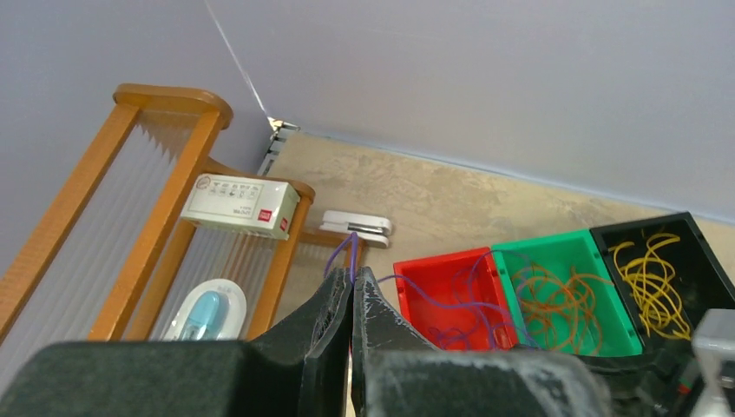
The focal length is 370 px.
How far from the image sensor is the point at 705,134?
403mm

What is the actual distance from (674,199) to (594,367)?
1.203ft

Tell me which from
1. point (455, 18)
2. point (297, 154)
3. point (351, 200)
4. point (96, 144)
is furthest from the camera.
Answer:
point (297, 154)

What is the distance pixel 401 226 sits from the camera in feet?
1.852

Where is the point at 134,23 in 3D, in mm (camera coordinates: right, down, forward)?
(-254, -201, 409)

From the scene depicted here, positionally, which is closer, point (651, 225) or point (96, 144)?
point (96, 144)

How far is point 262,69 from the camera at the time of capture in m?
0.578

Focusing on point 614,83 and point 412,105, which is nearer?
point 614,83

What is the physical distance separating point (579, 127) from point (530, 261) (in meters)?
0.178

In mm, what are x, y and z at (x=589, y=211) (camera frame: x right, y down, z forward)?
(325, 4, 536)

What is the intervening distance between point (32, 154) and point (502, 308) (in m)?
0.492

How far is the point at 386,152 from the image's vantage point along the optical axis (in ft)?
2.104

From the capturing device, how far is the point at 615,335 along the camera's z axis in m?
0.407

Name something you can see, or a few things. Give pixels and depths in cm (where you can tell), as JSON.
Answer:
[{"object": "green bin", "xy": [555, 251], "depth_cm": 46.5}, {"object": "thin purple cable", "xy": [452, 290]}, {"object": "white box", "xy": [239, 204], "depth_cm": 39.0}, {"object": "white stapler", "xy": [356, 226], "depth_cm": 54.7}, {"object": "black bin", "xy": [685, 228], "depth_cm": 43.3}]

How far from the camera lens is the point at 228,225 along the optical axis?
15.26 inches

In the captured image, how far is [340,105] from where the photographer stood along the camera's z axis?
0.588 meters

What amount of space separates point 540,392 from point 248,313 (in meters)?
0.386

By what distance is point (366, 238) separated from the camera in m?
0.531
